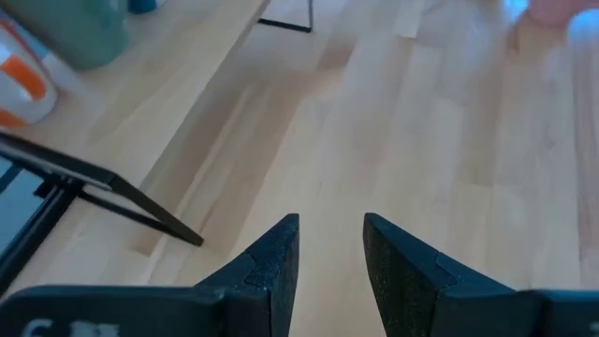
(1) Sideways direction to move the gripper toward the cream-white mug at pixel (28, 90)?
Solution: left
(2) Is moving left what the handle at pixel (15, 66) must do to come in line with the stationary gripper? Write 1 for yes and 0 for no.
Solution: 0
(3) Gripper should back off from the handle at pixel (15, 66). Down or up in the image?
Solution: down
